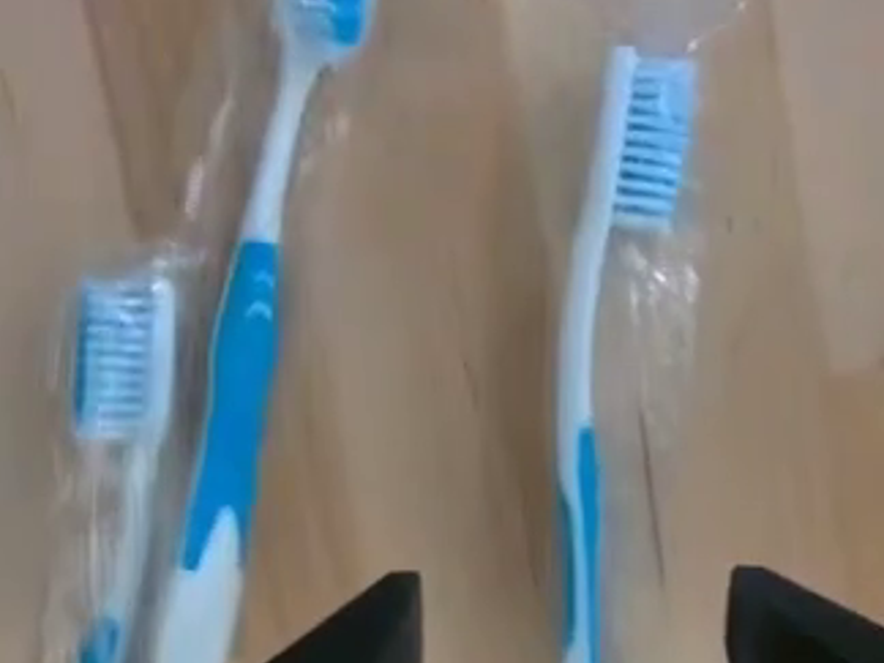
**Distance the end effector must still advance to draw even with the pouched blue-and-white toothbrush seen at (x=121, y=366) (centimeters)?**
Still 6.3 cm.

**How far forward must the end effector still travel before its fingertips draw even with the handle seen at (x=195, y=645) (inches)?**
Looks like 2.1 in.

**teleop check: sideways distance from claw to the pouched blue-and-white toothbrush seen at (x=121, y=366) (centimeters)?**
It comes to 8.2 cm to the left.

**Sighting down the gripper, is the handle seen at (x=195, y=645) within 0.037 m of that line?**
Nope.

